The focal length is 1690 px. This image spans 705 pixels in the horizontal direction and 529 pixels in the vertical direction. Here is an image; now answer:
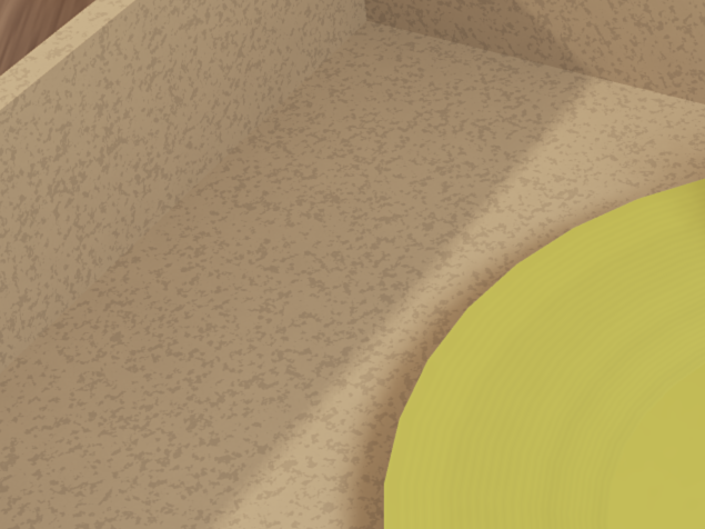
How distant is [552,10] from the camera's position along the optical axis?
21.19 inches

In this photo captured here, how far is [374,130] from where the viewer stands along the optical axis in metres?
0.535

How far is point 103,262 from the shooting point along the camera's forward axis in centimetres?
49.3

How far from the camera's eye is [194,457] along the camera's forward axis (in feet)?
1.425

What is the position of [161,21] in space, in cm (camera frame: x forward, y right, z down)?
(48.4, -5.5, -7.0)

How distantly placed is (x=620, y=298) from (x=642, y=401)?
32 millimetres

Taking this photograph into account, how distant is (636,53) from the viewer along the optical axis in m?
0.531

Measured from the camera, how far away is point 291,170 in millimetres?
524

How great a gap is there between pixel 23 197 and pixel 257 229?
0.078 m

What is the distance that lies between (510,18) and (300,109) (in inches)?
2.94

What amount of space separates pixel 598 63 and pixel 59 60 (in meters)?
0.182

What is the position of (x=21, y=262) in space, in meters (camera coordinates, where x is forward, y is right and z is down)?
(0.461, -0.090, 0.000)

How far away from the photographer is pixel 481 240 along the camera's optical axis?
489 millimetres

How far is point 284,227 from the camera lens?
50.3 cm

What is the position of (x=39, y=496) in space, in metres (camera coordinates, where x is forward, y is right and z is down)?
(0.429, -0.080, 0.059)

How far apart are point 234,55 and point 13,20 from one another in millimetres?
131

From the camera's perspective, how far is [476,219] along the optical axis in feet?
1.628
